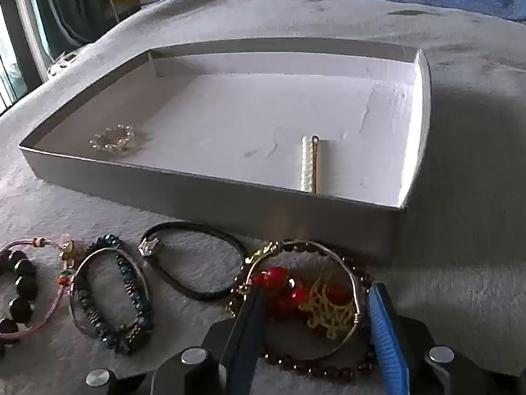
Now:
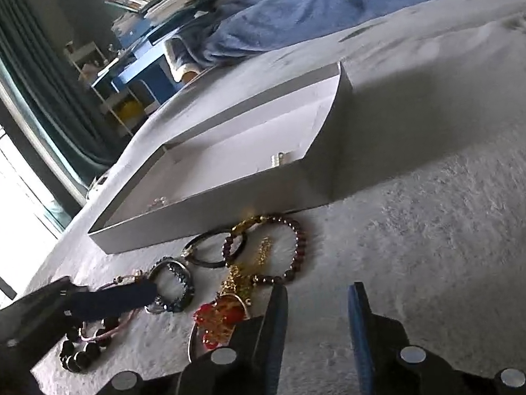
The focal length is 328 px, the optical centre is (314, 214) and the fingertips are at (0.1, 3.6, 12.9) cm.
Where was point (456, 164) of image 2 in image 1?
out of view
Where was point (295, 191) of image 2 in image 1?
[352, 231]
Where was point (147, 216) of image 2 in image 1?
[100, 165]
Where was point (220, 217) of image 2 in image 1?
[209, 212]
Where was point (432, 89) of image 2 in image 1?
[517, 143]
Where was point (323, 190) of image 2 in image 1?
[385, 239]
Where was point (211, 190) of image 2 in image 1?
[206, 178]
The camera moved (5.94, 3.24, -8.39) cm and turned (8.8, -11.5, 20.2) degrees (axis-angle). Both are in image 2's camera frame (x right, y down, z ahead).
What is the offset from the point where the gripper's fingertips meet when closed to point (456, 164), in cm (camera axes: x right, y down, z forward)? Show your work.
Match in image 1: out of view, so can't triangulate
Depth ≈ 17.7 cm
Right of the camera ≈ 8.3 cm
Down from the camera ≈ -2.9 cm
From the fingertips = (right, down, depth) − fingertips = (8.3, -2.9, 17.7) − (0.1, 3.6, 12.9) = (8.2, -6.5, 4.8) cm
Is that point where the fingertips would close? no
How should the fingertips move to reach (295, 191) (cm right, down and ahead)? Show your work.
Match in image 1: (352, 231)
Lens distortion: small
With the camera's turn undone = (352, 231) rotated by (-8.8, 11.5, -20.2) degrees = (434, 256)
Disparity in x = 434 − 295 = 139 px
Pixels from centre = 434 − 314 = 120 px
Depth = (focal length × move right − pixels from centre × move ahead) ÷ disparity = (328 × 5.94 − 120 × (-8.39)) ÷ 139 = (1948.32 − (-1006.8)) ÷ 139 = 2955.12 ÷ 139 = 21.3 cm
Right of the camera = (x − centre x) × depth ÷ focal length = (295 − 314) × 21.3 ÷ 328 = -1.2 cm
Down from the camera = (y − centre y) × depth ÷ focal length = (191 − 214) × 21.3 ÷ 328 = -1.5 cm
From the fingertips = (right, down, depth) − fingertips = (-1.2, -1.5, 21.3) − (0.1, 3.6, 12.9) = (-1.3, -5.1, 8.4) cm
Is that point where the fingertips would close? no
